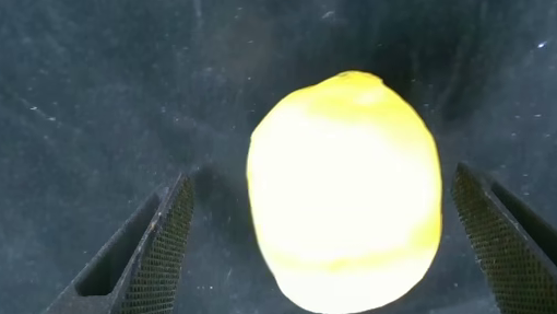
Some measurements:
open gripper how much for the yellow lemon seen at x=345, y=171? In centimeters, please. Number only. 5.6
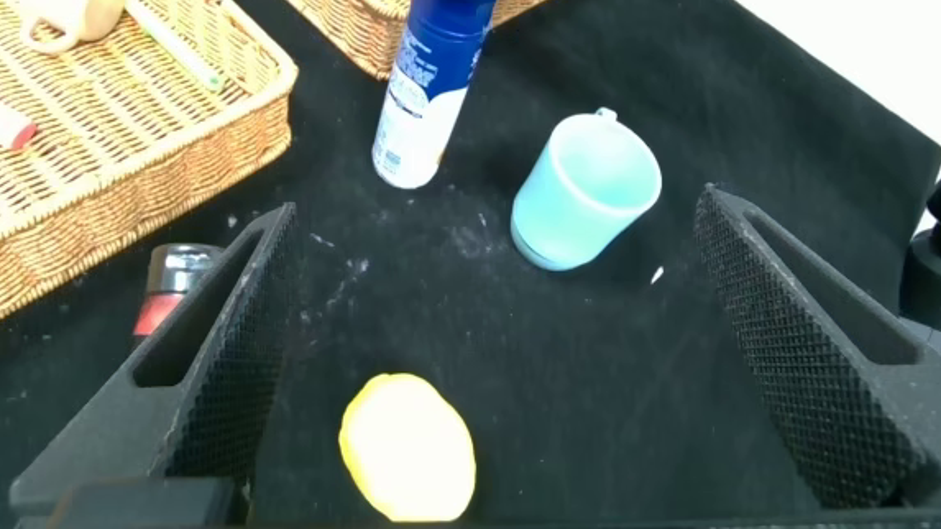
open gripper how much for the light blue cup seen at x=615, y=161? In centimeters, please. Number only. 7.1
